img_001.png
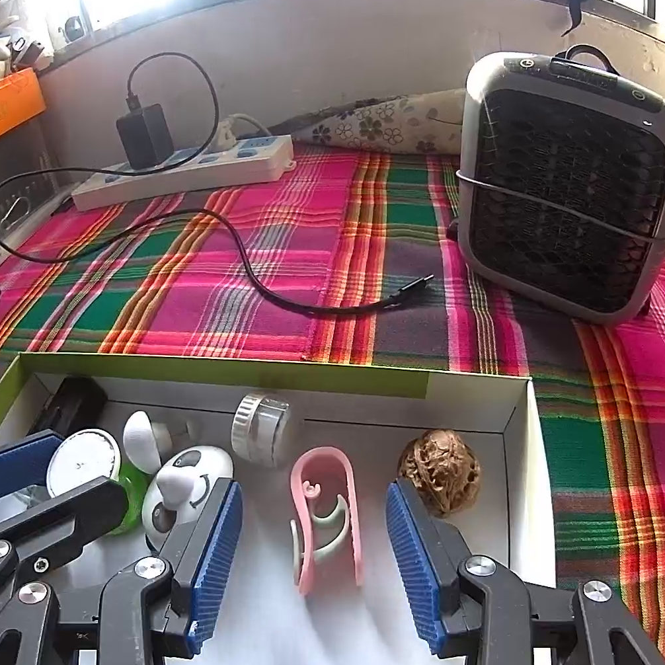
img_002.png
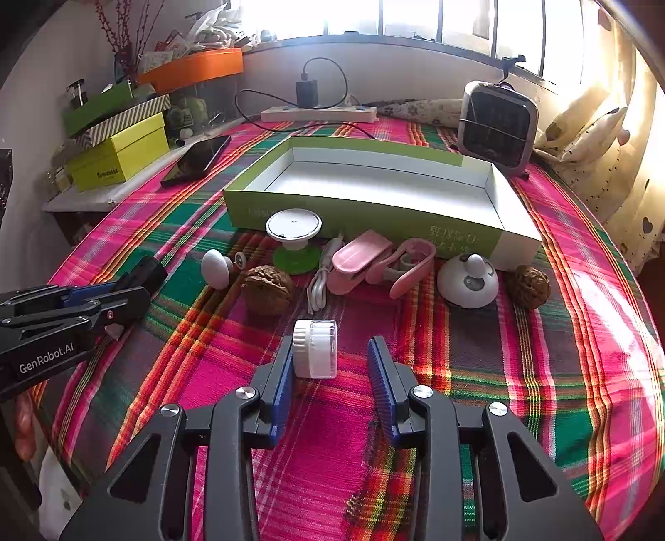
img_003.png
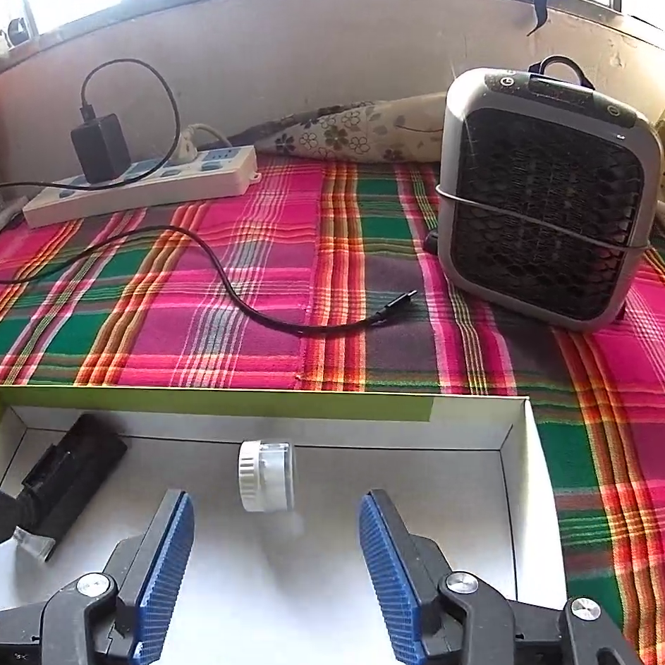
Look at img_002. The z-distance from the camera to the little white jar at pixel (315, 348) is 0.104 m.
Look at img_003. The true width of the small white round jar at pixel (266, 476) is 0.019 m.
